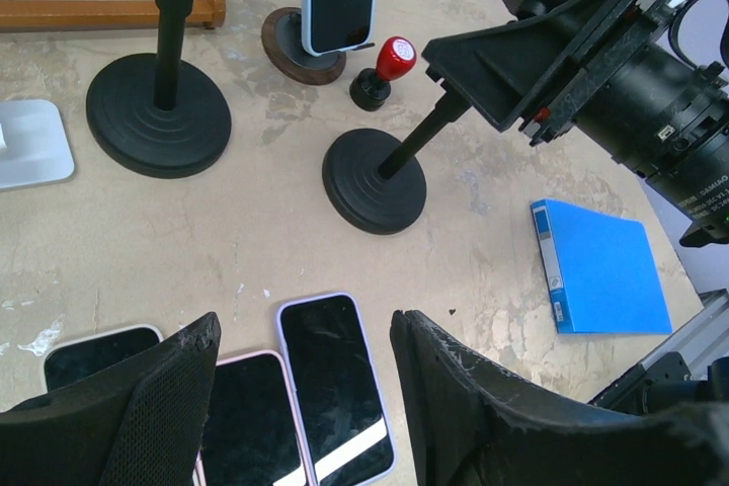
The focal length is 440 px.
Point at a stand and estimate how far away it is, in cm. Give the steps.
Position in the image: (157, 105)
Edges: (88, 117), (207, 76)
Apparent span = √((207 - 88)² + (117 - 76)²) = 126 px
Real span ≈ 10.3 cm
Depth = focal length · real span / apparent span = 440 · 10.3 / 126 = 36.0 cm
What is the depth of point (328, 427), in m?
0.336
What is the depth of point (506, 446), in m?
0.064
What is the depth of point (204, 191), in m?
0.363
